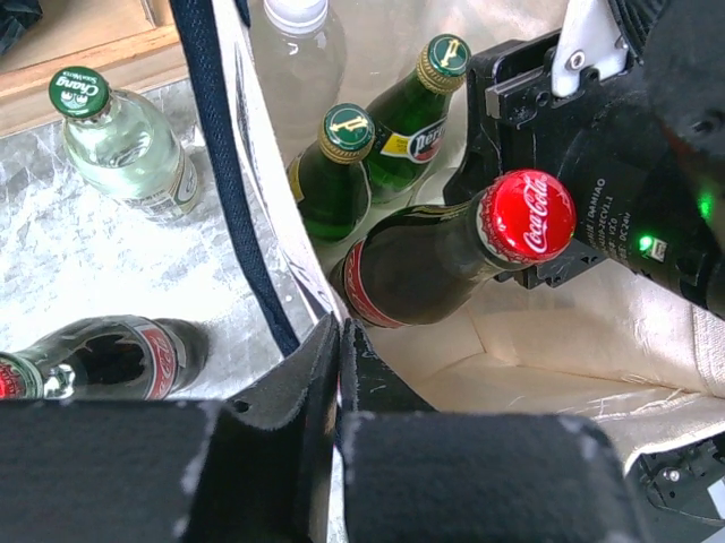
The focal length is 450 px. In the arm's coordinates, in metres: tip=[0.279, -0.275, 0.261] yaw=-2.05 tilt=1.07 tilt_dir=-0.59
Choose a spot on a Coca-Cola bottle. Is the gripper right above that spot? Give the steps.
Coca-Cola bottle: pixel (421, 260)
Going straight down, the gripper lands at: (296, 341)
Gap right in the picture ≈ 0.033 m
Gap up in the picture ≈ 0.027 m
Picture right, in the arm's axes = (cos(yaw), sin(yaw)) = (cos(-2.05), sin(-2.05)) = (-0.461, -0.887)
Picture up, in the arm's axes = (-sin(yaw), cos(yaw)) = (0.887, -0.461)
Move = gap right * picture right + gap up * picture up = 0.033 * (-0.461, -0.887) + 0.027 * (0.887, -0.461) = (0.009, -0.042) m
Goal = tip + move = (0.279, -0.275) + (0.009, -0.042) = (0.288, -0.317) m
Distance to move = sqrt(0.009^2 + (-0.042)^2) = 0.043 m
Lined up (within 0.02 m)? 0.043 >= 0.02, so no
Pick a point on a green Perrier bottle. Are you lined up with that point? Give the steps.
Green Perrier bottle: pixel (409, 113)
Going straight down, the gripper lands at: (296, 341)
Gap right in the picture ≈ 0.054 m
Gap up in the picture ≈ 0.139 m
Picture right, in the arm's axes = (cos(yaw), sin(yaw)) = (cos(-2.05), sin(-2.05)) = (-0.461, -0.887)
Picture up, in the arm's axes = (-sin(yaw), cos(yaw)) = (0.887, -0.461)
Move = gap right * picture right + gap up * picture up = 0.054 * (-0.461, -0.887) + 0.139 * (0.887, -0.461) = (0.098, -0.112) m
Goal = tip + move = (0.279, -0.275) + (0.098, -0.112) = (0.377, -0.387) m
Distance to move = sqrt(0.098^2 + (-0.112)^2) = 0.149 m
Lined up (within 0.02 m)? 0.149 >= 0.02, so no
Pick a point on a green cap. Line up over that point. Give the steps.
Green cap: pixel (79, 91)
Going straight down, the gripper lands at: (296, 341)
Gap right in the picture ≈ -0.122 m
Gap up in the picture ≈ 0.116 m
Picture right, in the arm's axes = (cos(yaw), sin(yaw)) = (cos(-2.05), sin(-2.05)) = (-0.461, -0.887)
Picture up, in the arm's axes = (-sin(yaw), cos(yaw)) = (0.887, -0.461)
Move = gap right * picture right + gap up * picture up = -0.122 * (-0.461, -0.887) + 0.116 * (0.887, -0.461) = (0.159, 0.055) m
Goal = tip + move = (0.279, -0.275) + (0.159, 0.055) = (0.438, -0.220) m
Distance to move = sqrt(0.159^2 + 0.055^2) = 0.168 m
Already lined up (within 0.02 m)? 0.168 >= 0.02, so no
